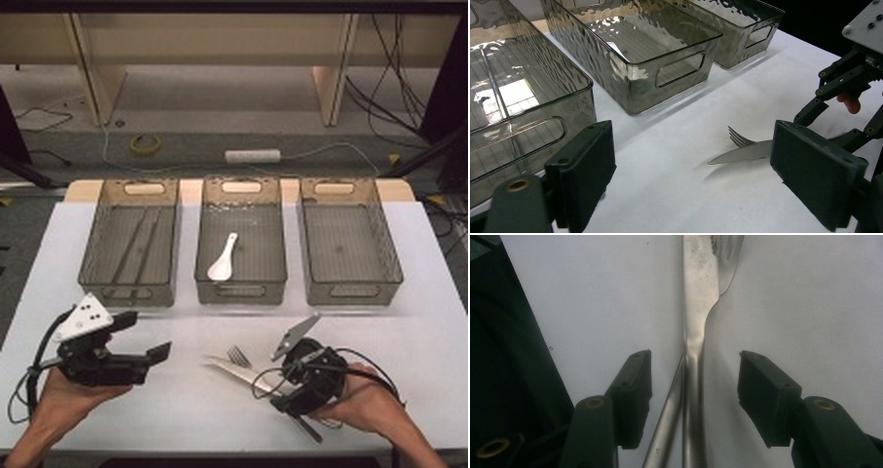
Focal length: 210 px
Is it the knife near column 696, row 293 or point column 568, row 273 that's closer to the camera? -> The knife near column 696, row 293.
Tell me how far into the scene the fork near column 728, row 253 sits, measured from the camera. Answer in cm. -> 13.0 cm.
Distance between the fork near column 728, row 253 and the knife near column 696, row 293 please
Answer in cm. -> 3.7 cm.
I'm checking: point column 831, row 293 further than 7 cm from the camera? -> Yes.
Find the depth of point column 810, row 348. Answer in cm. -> 12.2 cm.
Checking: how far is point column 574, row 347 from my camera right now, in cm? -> 13.8 cm.
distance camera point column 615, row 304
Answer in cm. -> 13.8 cm.
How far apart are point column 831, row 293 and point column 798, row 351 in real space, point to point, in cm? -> 4.0 cm.
